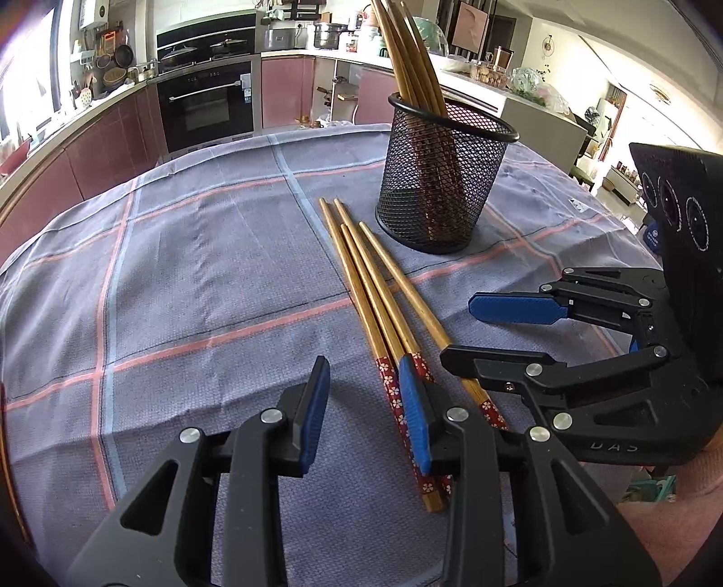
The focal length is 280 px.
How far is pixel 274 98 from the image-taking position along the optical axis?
1776 mm

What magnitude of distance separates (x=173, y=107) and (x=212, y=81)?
35.9cm

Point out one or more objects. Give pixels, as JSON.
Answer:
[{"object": "mesh cup", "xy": [445, 181]}]

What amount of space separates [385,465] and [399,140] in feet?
0.600

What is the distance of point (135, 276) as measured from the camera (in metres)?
0.150

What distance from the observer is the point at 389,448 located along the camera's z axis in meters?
0.112

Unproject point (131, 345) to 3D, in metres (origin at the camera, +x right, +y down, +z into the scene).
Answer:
(-0.138, 0.032, 0.120)

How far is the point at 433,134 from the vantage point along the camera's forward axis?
13.7 centimetres

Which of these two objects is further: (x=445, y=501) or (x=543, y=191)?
(x=543, y=191)

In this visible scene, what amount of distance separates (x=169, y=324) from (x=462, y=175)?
0.646ft

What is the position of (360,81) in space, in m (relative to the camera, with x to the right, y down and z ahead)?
(-0.014, -1.027, 1.068)

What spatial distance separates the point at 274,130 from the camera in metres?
2.009

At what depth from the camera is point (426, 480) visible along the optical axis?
0.100 metres

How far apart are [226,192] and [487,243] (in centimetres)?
23.0

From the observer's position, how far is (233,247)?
0.178m

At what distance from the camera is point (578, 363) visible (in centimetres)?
14.5

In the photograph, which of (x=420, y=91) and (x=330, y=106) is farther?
(x=330, y=106)

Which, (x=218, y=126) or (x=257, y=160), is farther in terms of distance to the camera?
(x=218, y=126)
